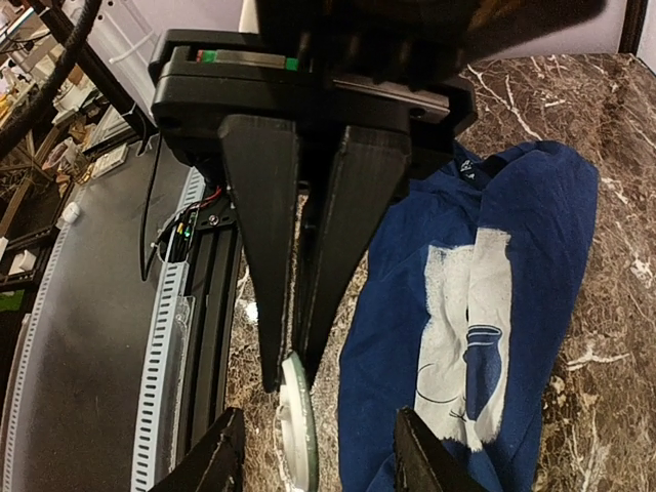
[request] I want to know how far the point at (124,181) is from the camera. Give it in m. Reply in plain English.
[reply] The distance from the camera to the point at (124,181) is 0.622 m.
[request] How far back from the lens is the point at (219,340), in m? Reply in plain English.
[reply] The distance between the lens and the point at (219,340) is 0.378 m.
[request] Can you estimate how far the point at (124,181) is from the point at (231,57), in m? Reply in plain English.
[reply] The estimated distance from the point at (124,181) to the point at (231,57) is 0.656 m.
